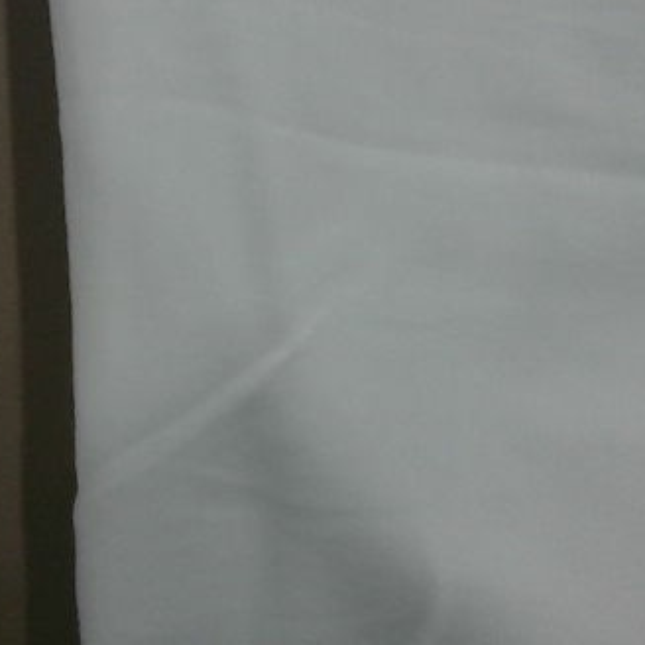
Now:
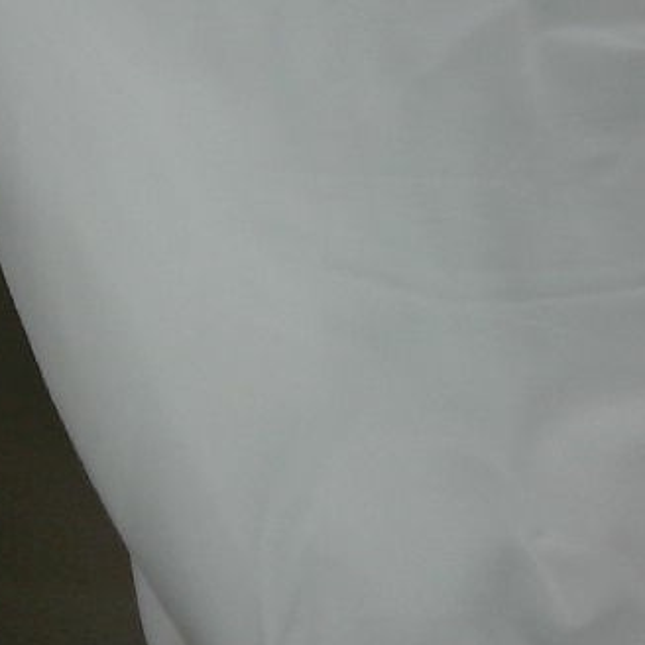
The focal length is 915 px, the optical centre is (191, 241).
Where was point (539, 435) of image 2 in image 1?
out of view
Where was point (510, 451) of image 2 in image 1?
out of view
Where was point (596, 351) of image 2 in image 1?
out of view
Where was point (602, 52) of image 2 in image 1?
out of view
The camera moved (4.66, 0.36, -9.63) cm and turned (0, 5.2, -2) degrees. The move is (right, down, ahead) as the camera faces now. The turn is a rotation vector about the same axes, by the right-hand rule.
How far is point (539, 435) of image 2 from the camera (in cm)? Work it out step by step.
Same point in image 1: out of view, so can't triangulate
Depth ≈ 28.2 cm
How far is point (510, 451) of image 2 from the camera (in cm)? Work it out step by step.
Same point in image 1: out of view, so can't triangulate
Depth ≈ 27.7 cm
